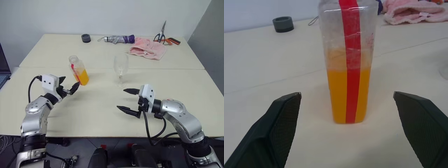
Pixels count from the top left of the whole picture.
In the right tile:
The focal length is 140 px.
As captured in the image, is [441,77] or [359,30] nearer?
[359,30]

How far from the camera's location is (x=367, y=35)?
11.2 cm

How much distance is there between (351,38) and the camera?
112mm

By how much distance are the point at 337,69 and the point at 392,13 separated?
0.415m

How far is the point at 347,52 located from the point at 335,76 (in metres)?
0.025

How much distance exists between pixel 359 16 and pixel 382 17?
1.529ft

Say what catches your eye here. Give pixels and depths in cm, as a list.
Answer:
- drink (347, 95): 14.1 cm

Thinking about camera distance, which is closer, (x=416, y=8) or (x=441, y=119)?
(x=441, y=119)

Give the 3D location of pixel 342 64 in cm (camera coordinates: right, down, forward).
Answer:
(0.6, -1.8, 12.3)

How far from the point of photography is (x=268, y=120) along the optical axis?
0.063 meters

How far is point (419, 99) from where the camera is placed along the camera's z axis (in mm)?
77

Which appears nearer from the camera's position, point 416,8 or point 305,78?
point 305,78

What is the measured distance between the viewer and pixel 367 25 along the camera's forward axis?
0.353ft

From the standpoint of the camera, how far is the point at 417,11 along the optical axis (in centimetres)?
44.4

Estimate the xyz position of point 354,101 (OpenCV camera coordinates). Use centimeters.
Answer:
(1.9, 1.8, 14.6)

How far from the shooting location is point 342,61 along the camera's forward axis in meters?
0.122

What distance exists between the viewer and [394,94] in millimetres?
105

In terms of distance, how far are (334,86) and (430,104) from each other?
0.082 metres
